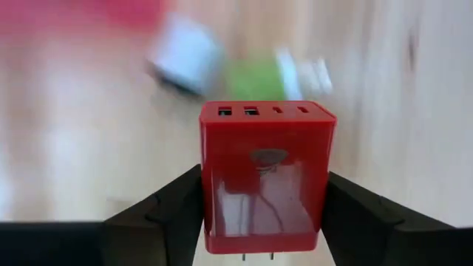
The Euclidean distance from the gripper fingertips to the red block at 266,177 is 29 mm.
